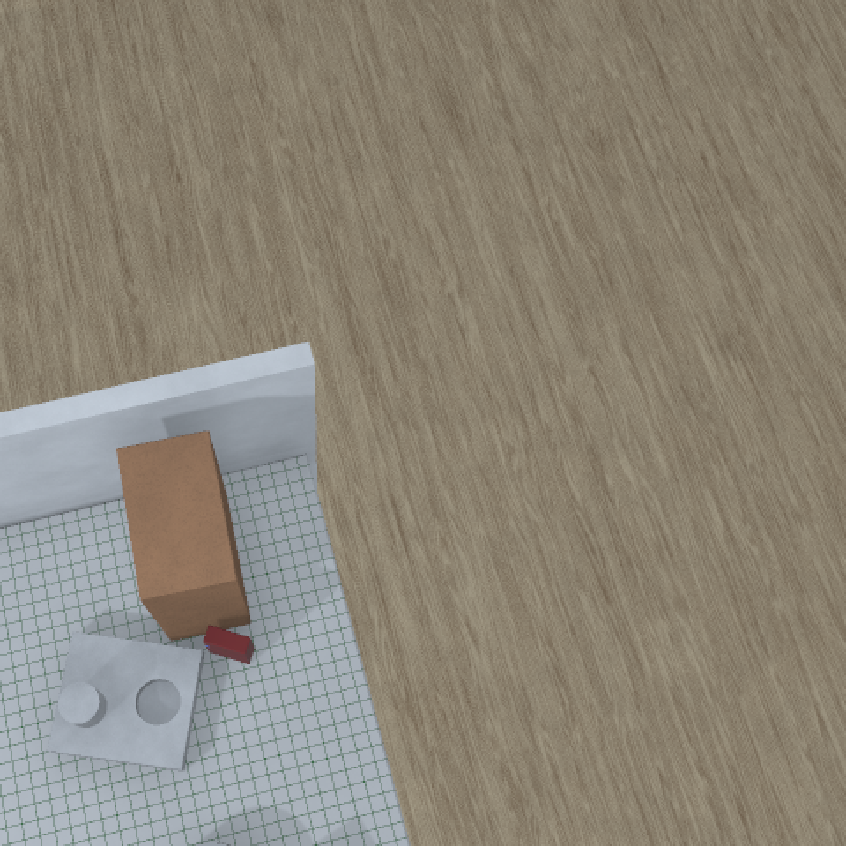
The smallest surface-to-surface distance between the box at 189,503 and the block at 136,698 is 0.6 cm.
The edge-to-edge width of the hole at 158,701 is 3.8 cm.
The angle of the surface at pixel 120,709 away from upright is 90 deg.
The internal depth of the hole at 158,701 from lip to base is 1.4 cm.
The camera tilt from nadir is 21 deg.
